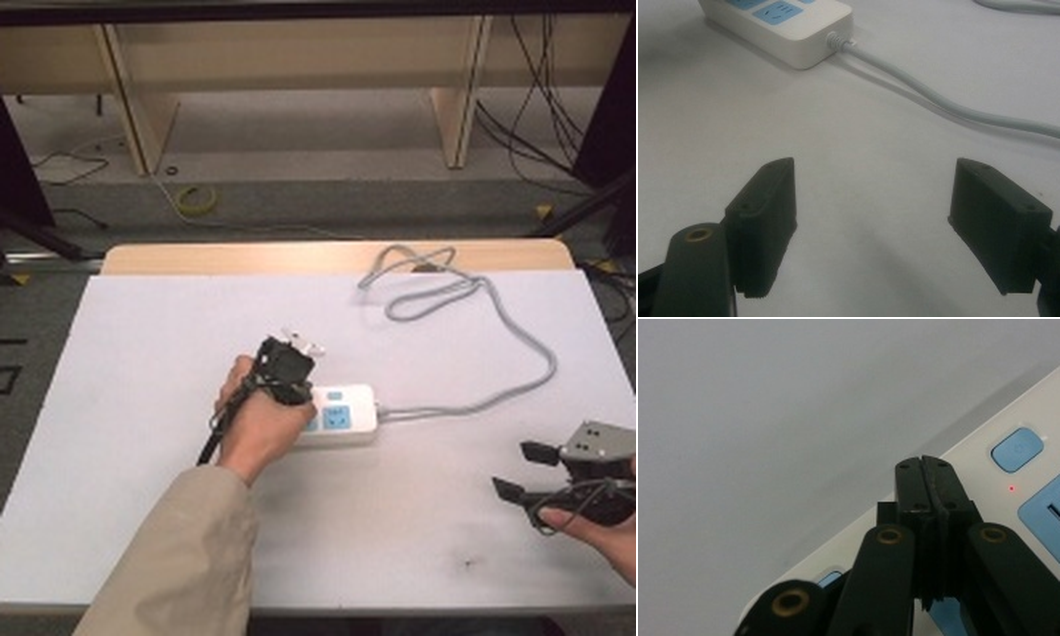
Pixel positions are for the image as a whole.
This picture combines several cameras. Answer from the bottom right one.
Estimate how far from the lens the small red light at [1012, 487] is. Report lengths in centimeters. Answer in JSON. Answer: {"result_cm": 11.2}
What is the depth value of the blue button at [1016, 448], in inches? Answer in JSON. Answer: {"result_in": 4.6}
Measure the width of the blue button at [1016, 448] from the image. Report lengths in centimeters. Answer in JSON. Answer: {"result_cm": 1.1}
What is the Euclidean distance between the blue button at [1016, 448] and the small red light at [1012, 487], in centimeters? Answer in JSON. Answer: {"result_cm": 1.5}
